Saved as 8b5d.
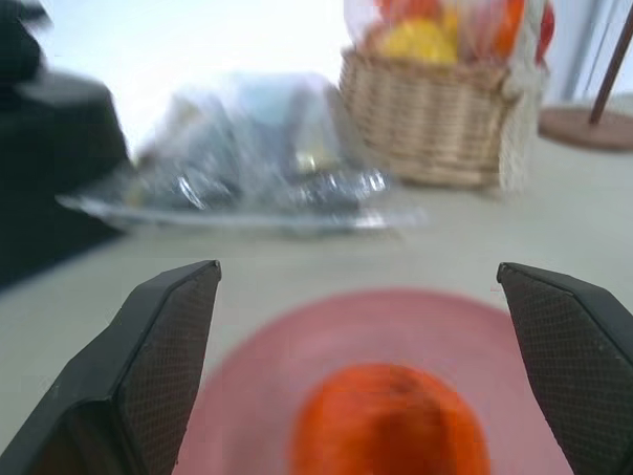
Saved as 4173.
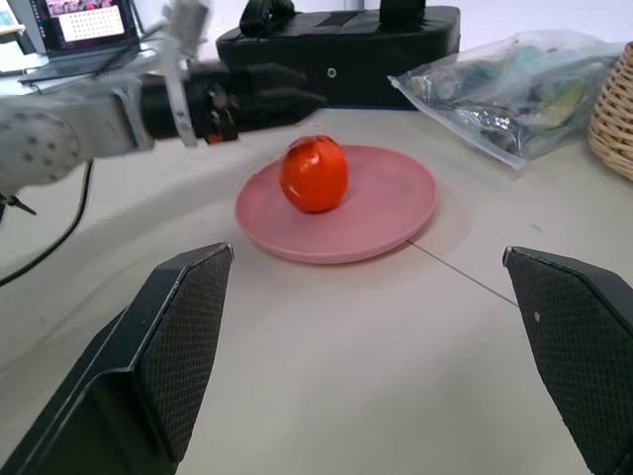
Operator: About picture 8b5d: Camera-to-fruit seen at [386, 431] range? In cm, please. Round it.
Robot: 15 cm
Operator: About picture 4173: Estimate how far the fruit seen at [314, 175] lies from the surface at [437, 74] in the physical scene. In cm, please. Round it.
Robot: 28 cm
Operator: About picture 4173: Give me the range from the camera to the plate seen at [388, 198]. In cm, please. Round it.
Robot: 41 cm
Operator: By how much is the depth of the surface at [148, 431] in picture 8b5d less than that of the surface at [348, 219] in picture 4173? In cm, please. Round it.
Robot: 33 cm
